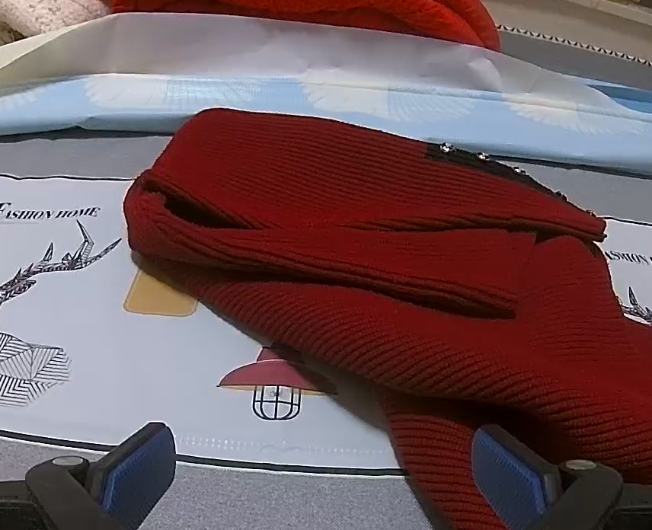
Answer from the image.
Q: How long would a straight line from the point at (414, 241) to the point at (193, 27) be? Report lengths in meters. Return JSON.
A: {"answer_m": 0.485}
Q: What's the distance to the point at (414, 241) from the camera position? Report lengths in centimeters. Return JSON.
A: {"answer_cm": 43.2}
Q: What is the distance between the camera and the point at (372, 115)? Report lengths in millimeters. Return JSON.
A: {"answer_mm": 713}
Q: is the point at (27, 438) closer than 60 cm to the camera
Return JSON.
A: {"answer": true}
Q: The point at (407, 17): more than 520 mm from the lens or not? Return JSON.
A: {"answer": true}
